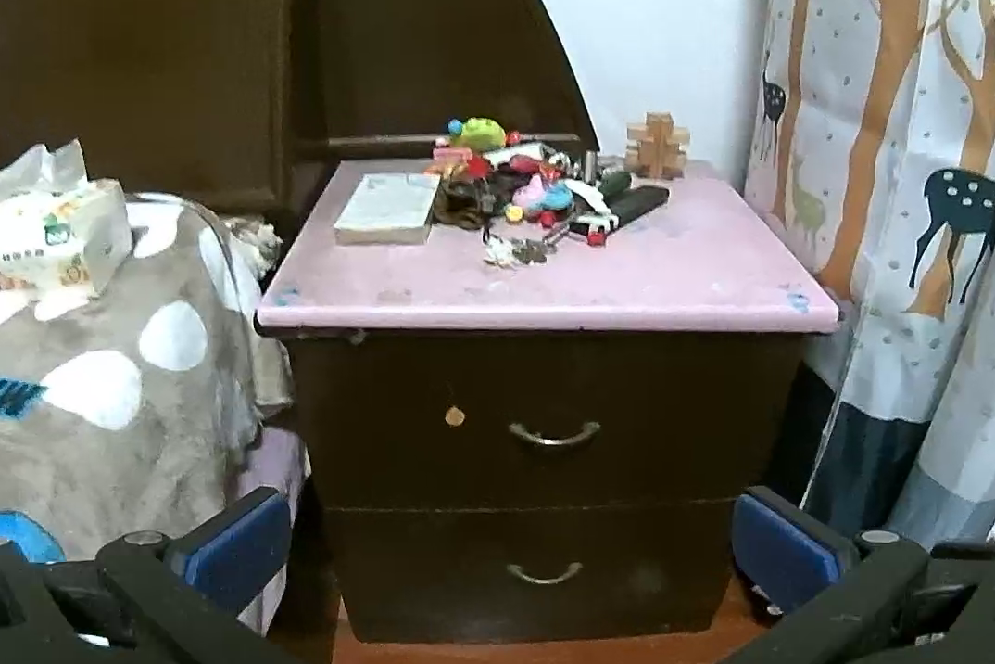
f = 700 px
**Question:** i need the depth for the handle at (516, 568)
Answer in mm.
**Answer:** 691 mm

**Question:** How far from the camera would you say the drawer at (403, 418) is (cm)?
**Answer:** 57.9 cm

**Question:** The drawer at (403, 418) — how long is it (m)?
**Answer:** 0.431 m

